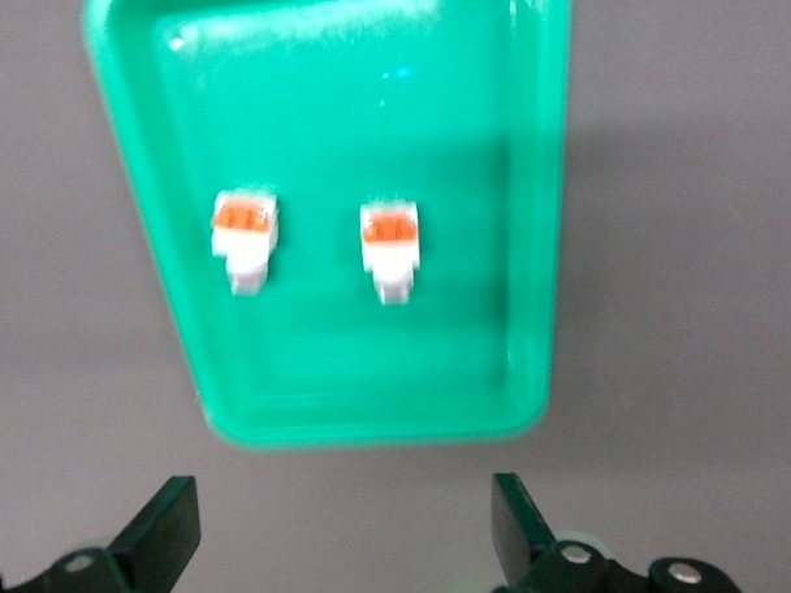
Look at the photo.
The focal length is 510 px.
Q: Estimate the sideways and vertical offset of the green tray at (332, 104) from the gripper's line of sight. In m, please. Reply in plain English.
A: Just 0.019 m to the left and 0.182 m up.
